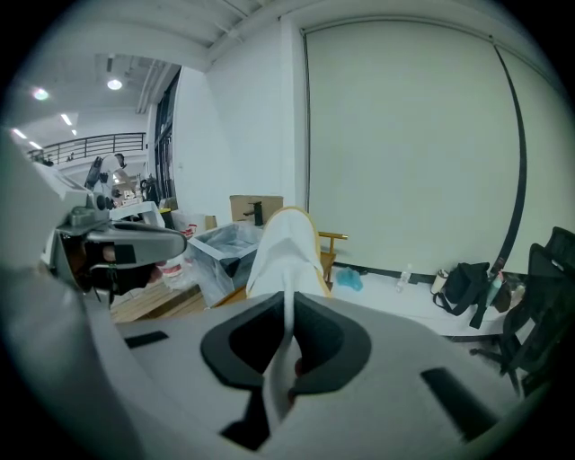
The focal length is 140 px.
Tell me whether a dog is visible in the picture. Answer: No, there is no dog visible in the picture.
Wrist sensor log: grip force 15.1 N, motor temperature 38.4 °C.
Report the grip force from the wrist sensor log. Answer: The grip force is 15.1 N.
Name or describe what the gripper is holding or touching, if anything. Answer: A white object with a yellowish edge
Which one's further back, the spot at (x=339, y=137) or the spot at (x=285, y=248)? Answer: The spot at (x=339, y=137).
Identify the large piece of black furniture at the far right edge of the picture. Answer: It is a black office chair.
